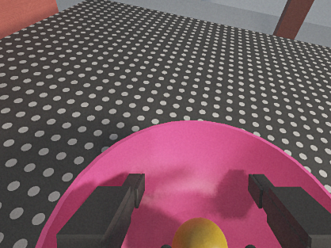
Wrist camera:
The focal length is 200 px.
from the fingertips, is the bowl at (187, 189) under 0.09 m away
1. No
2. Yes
2
